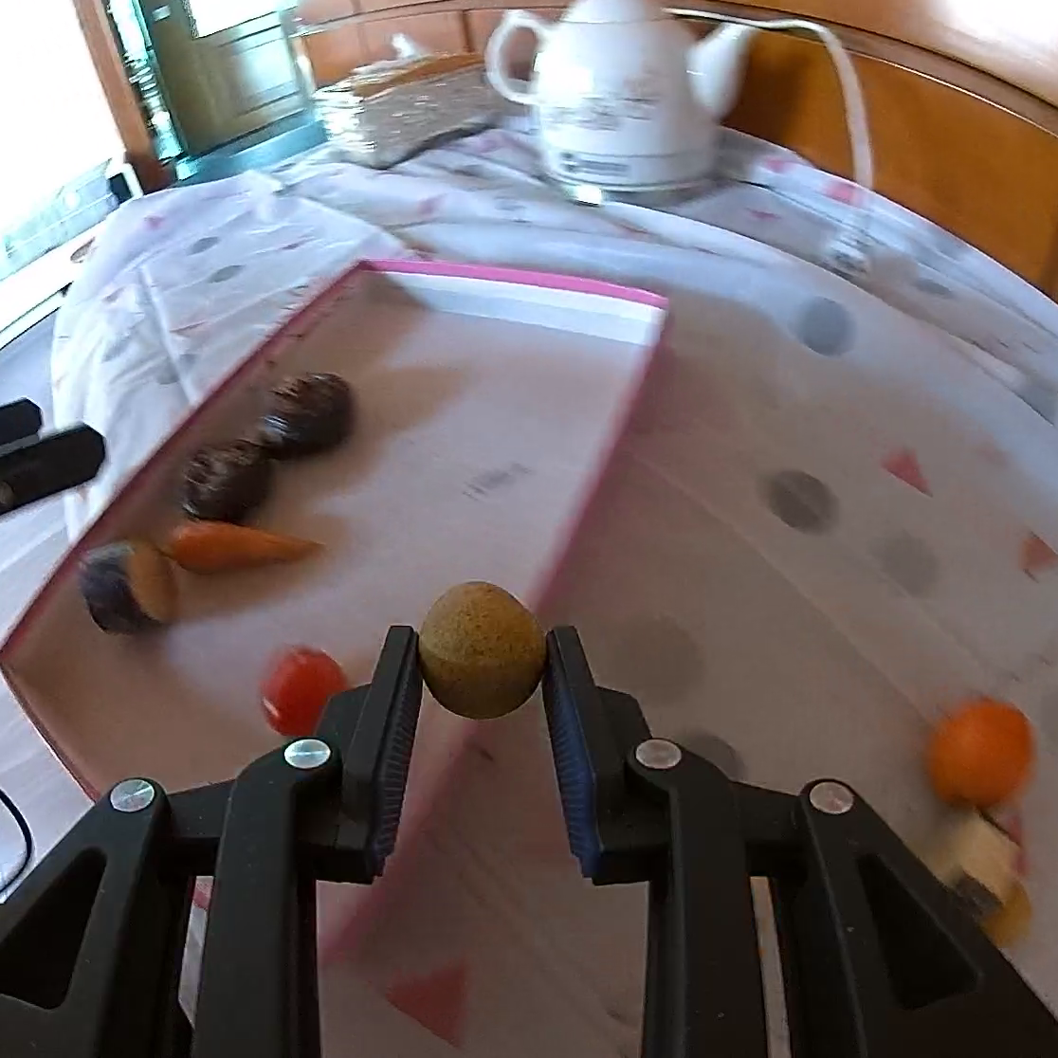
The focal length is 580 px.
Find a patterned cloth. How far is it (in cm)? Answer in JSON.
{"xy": [884, 490], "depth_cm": 20.5}
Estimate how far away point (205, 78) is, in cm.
296.7
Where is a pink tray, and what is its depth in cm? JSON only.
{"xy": [495, 384], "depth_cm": 27.2}
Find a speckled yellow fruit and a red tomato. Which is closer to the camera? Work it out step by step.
Speckled yellow fruit: at (480, 640), depth ≈ 10.6 cm
Red tomato: at (300, 684), depth ≈ 16.3 cm
Depths: 10.6 < 16.3
Closer: speckled yellow fruit
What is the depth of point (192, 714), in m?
0.183
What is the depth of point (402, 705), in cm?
9.2
